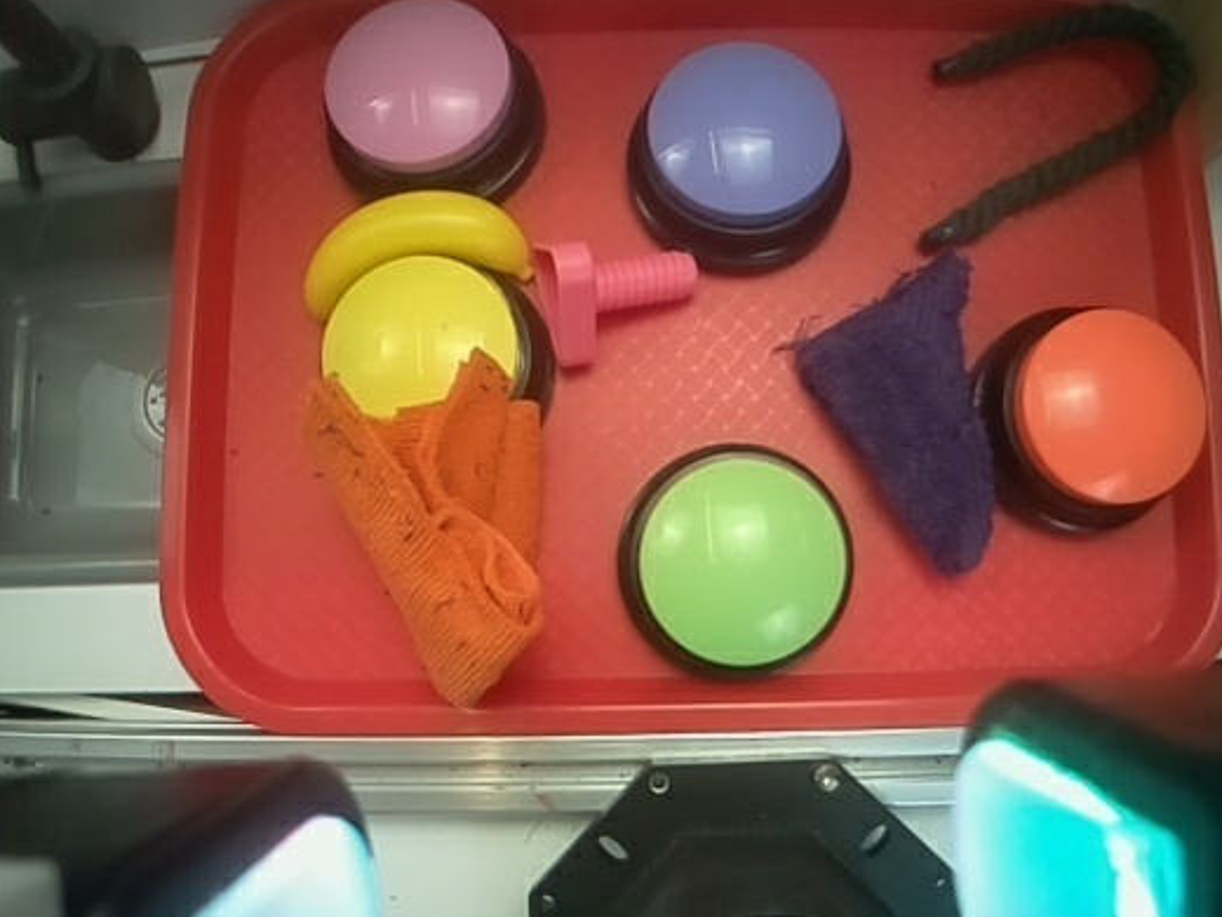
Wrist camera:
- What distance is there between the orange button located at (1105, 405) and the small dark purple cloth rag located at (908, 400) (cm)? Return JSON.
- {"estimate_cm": 6.9}
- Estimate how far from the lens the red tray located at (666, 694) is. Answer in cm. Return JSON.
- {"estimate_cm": 29.1}
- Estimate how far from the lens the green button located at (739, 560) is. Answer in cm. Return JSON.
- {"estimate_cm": 26.7}
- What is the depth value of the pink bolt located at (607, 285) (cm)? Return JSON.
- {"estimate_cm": 28.7}
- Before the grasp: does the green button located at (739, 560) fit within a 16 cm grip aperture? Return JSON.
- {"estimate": true}
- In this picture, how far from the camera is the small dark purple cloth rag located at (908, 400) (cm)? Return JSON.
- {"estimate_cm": 28.2}
